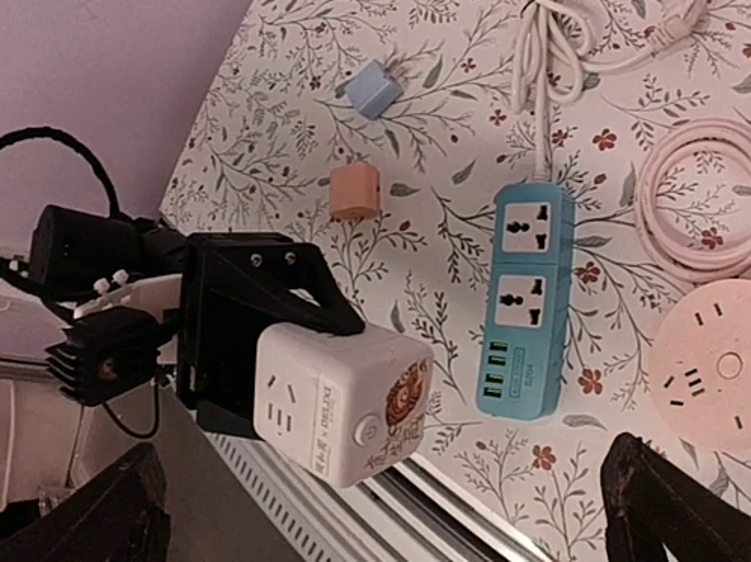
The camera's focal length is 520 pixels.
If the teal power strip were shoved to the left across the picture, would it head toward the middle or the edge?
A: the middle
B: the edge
A
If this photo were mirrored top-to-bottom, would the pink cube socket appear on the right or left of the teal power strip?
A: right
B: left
B
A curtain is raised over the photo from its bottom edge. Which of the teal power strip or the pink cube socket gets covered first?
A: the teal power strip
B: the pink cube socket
A
